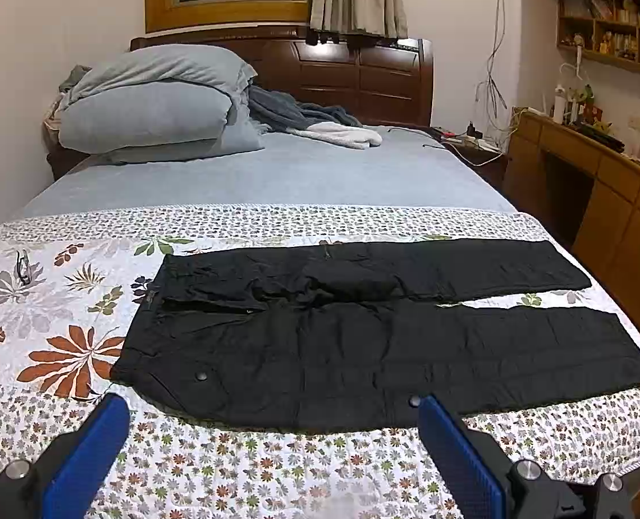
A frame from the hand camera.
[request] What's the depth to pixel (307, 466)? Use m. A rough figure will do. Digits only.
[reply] 0.3
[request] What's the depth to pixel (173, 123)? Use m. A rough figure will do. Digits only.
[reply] 1.1
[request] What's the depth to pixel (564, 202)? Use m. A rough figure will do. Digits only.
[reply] 2.0
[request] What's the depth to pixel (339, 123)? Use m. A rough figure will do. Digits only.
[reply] 1.6
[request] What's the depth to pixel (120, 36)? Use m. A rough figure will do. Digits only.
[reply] 1.6
